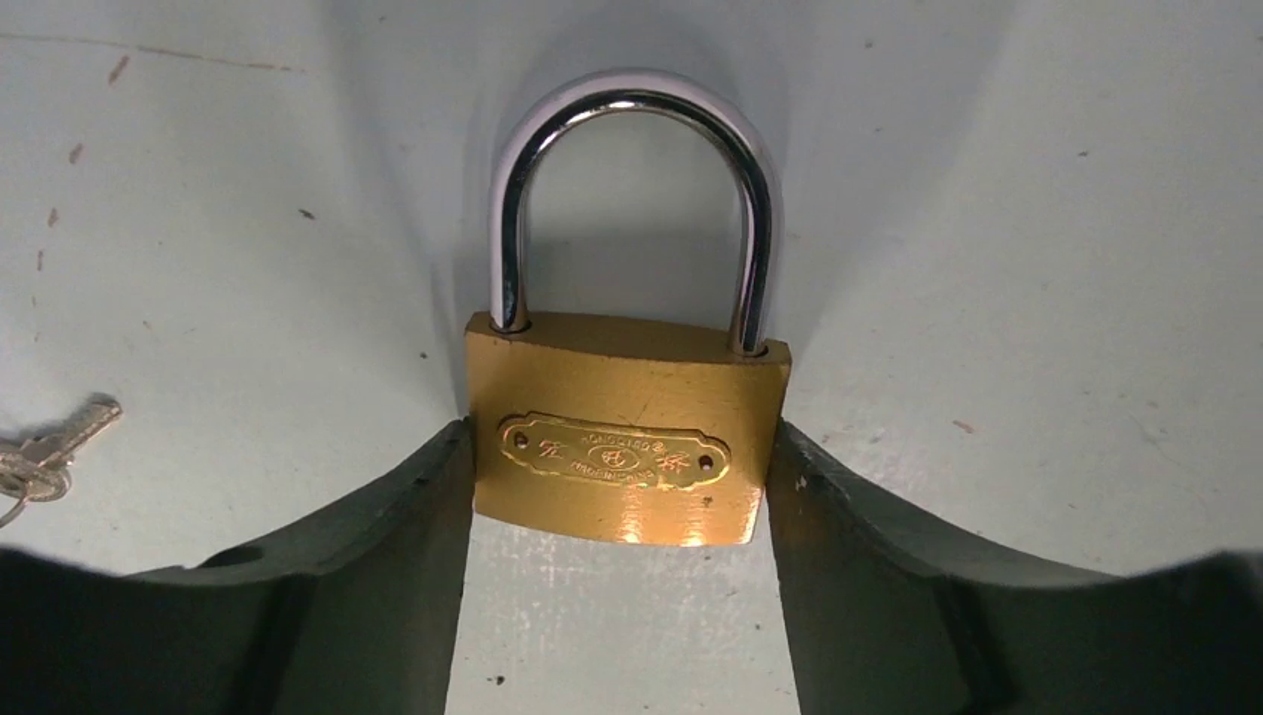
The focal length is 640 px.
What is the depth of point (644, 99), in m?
0.107
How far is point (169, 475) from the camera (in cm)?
15.8
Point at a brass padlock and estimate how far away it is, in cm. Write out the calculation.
Location: (624, 405)
Edge pixels: (628, 72), (628, 541)
Size in pixels = 541 - 72 = 469 px
Real size: about 9.3 cm
Depth = focal length * real size / size in pixels = 640 * 9.3 / 469 = 12.7 cm
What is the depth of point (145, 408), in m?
0.146
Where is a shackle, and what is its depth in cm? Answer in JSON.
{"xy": [624, 90], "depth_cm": 10.8}
